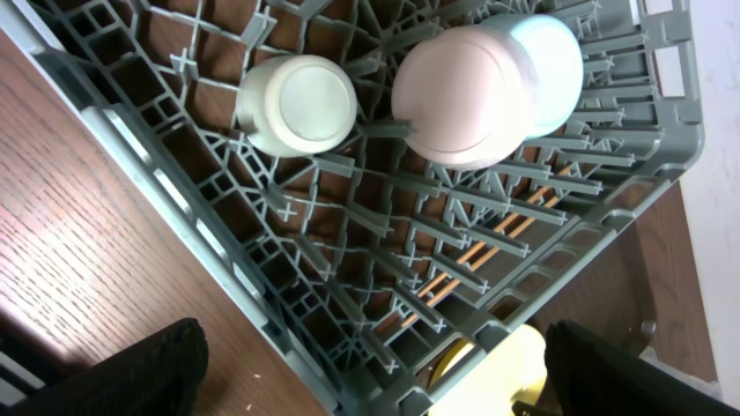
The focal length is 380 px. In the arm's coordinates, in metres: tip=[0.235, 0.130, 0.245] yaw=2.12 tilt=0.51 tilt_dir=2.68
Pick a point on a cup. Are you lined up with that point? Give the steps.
Cup: pixel (296, 98)
Spot straight below the gripper: (244, 196)
Offset right in the image ≈ 0.022 m
Offset up in the image ≈ 0.072 m
Image right, in the arm's axes = (cos(yaw), sin(yaw)) = (cos(2.12), sin(2.12)) = (-0.522, 0.853)
Image up, in the arm's axes = (-sin(yaw), cos(yaw)) = (-0.853, -0.522)
Move = offset right × image right + offset up × image up = 0.022 × (-0.522, 0.853) + 0.072 × (-0.853, -0.522) = (-0.073, -0.019) m
Goal = tip + move = (0.235, 0.130) + (-0.073, -0.019) = (0.162, 0.111) m
Distance to move = √((-0.073)² + (-0.019)²) = 0.075 m
Lined up (within 0.02 m)? 0.075 ≥ 0.02, so no
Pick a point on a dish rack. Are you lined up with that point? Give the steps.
Dish rack: pixel (384, 255)
Spot straight below the gripper: (244, 196)
Offset right in the image ≈ 0.125 m
Offset up in the image ≈ -0.064 m
Image right, in the arm's axes = (cos(yaw), sin(yaw)) = (cos(2.12), sin(2.12)) = (-0.522, 0.853)
Image up, in the arm's axes = (-sin(yaw), cos(yaw)) = (-0.853, -0.522)
Move = offset right × image right + offset up × image up = 0.125 × (-0.522, 0.853) + (-0.064) × (-0.853, -0.522) = (-0.011, 0.140) m
Goal = tip + move = (0.235, 0.130) + (-0.011, 0.140) = (0.224, 0.270) m
Distance to move = √((-0.011)² + 0.140²) = 0.140 m
Lined up (within 0.02 m)? 0.140 ≥ 0.02, so no
